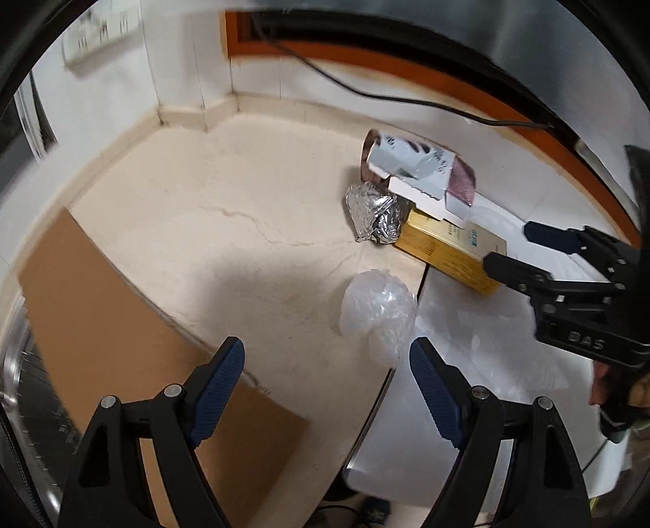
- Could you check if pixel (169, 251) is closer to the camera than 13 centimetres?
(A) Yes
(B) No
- B
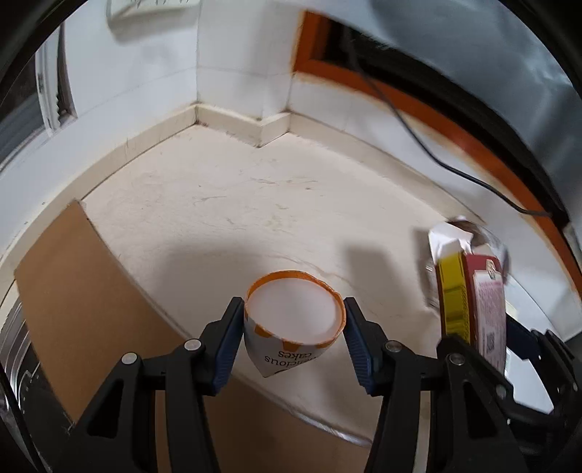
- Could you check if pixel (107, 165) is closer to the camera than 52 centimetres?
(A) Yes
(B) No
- A
